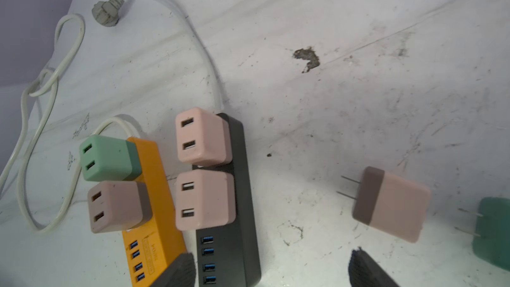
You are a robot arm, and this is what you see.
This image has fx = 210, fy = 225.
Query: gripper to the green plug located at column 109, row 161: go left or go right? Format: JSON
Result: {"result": "left"}
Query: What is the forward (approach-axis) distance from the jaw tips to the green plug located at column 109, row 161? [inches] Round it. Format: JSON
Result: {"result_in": 5}
